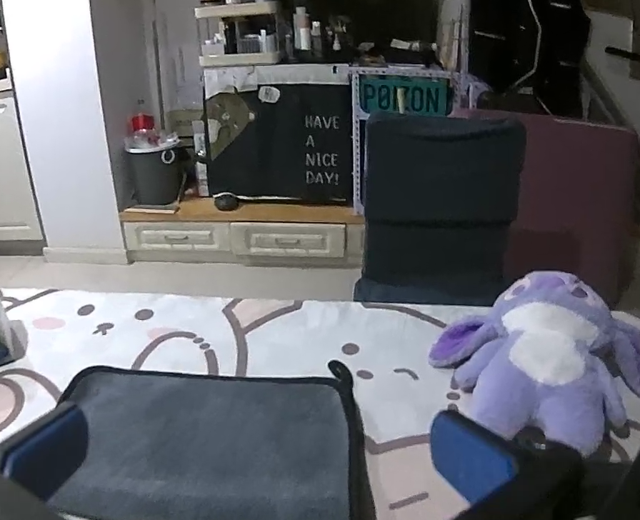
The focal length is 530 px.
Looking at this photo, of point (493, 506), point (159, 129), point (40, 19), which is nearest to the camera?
point (493, 506)

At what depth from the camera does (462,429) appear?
120 millimetres

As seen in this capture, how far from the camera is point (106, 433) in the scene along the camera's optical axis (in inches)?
17.82

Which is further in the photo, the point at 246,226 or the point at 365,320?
the point at 246,226

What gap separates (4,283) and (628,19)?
3.001m

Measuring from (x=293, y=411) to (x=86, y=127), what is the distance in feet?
6.569

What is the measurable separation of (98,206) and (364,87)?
1.284 metres

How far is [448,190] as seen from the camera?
4.050ft

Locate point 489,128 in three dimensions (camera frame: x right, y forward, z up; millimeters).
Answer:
(400, 1175, 306)

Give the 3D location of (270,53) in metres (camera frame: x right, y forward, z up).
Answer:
(-0.186, 2.038, 0.841)

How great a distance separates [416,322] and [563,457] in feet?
1.845

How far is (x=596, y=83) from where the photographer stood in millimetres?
1836

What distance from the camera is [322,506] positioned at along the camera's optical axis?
374 millimetres

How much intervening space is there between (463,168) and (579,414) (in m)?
0.875

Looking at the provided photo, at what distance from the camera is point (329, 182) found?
223.8cm

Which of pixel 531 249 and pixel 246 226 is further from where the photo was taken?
pixel 246 226

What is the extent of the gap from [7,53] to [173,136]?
0.883 m

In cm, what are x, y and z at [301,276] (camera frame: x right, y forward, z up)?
(-8.1, 227.2, -7.1)

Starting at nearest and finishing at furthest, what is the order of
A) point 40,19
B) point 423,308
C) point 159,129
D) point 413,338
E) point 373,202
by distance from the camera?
point 413,338
point 423,308
point 373,202
point 40,19
point 159,129

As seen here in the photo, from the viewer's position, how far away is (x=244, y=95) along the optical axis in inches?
82.83

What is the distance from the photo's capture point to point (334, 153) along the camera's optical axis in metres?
2.176

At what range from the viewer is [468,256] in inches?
52.10

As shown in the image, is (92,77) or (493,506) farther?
(92,77)
